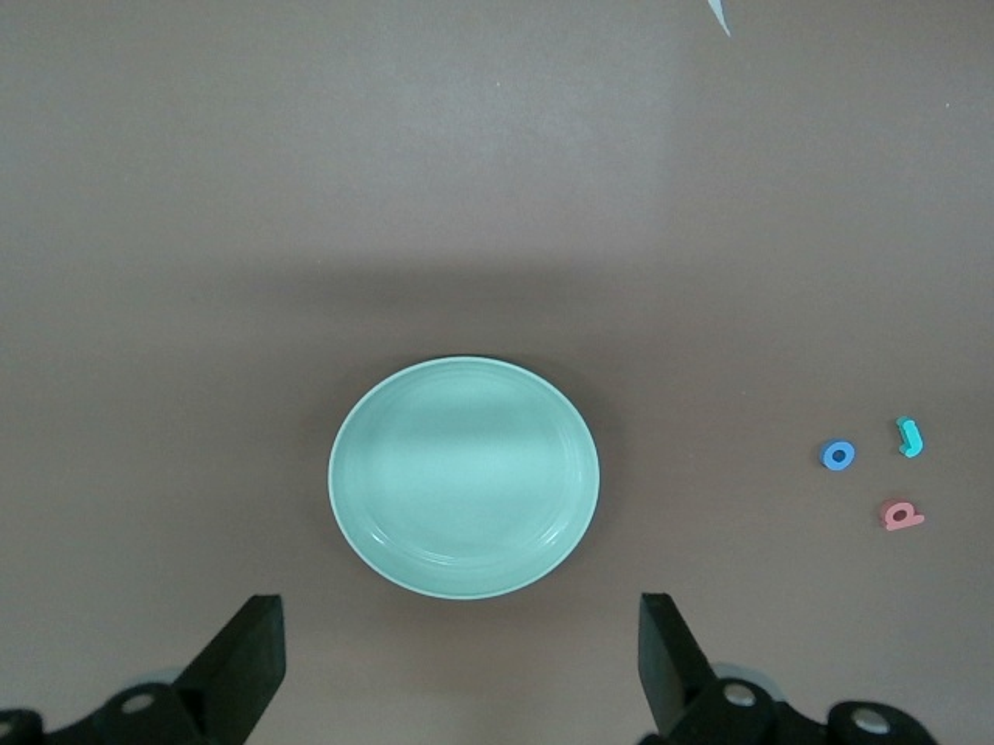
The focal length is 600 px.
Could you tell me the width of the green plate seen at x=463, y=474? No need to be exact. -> I'd say 20 cm.
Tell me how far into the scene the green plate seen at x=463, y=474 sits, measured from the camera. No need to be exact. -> The green plate seen at x=463, y=474 sits about 46 cm away.
